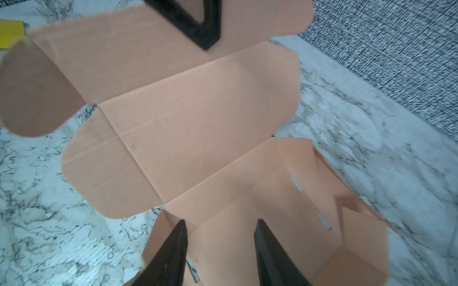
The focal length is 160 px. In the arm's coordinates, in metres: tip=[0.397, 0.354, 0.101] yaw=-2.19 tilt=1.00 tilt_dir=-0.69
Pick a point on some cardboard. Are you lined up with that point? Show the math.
Cardboard: pixel (174, 144)
Going straight down, the gripper lands at: (214, 234)
Offset right in the image ≈ -0.040 m
Offset up in the image ≈ 0.058 m
Image right, in the arm's axes = (cos(yaw), sin(yaw)) = (cos(-2.19), sin(-2.19)) = (-0.580, -0.814)
Image up, in the arm's axes = (-sin(yaw), cos(yaw)) = (0.814, -0.580)
Move = offset right * image right + offset up * image up = -0.040 * (-0.580, -0.814) + 0.058 * (0.814, -0.580) = (0.070, -0.001) m
Target = tip + move = (0.397, 0.354) + (0.070, -0.001) = (0.467, 0.353) m
Distance to move = sqrt(0.070^2 + (-0.001)^2) = 0.070 m
Lined up (within 0.02 m)? 0.070 >= 0.02, so no
